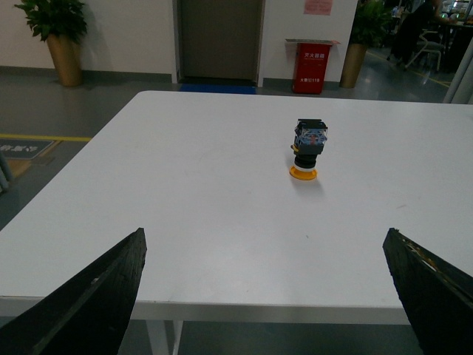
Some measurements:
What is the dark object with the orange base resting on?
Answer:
A white tabletop
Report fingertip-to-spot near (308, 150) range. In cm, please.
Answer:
30.5 centimeters
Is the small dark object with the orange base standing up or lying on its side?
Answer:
It is standing upright.
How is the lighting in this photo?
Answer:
Dim and slightly uneven
